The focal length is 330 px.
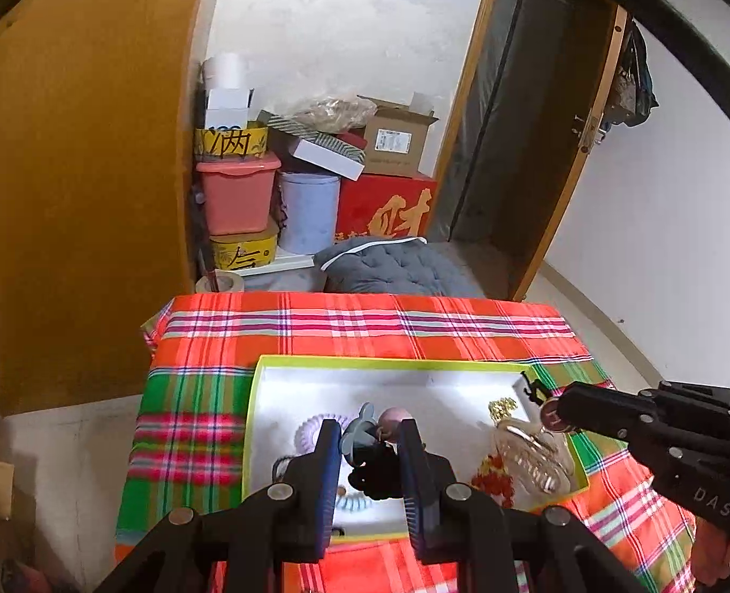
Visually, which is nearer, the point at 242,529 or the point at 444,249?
the point at 242,529

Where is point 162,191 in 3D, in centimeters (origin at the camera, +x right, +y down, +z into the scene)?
(-36.3, -20.4, 49.6)

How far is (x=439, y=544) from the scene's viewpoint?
2.30 inches

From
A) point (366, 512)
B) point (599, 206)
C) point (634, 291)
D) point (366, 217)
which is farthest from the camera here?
point (599, 206)

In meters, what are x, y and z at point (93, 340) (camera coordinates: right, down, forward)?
(-0.636, 0.074, 0.570)

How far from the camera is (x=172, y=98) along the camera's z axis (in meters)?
0.406

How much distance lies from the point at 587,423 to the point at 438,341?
9.86 inches

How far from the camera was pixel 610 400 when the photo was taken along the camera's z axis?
11.9 centimetres

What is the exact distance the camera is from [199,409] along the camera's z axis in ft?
0.796

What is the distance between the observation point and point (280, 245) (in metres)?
1.024

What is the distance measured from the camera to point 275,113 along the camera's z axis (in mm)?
843

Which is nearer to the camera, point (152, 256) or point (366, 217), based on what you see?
point (152, 256)

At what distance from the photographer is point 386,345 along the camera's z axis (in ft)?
1.150

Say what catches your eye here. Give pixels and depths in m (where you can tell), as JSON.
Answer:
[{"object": "tray", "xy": [375, 363], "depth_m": 0.289}, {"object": "hair tie", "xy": [372, 450]}]

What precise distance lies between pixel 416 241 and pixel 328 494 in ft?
3.466

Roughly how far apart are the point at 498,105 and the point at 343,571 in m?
1.994

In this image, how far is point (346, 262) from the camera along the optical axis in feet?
3.054

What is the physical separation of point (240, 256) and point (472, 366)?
743mm
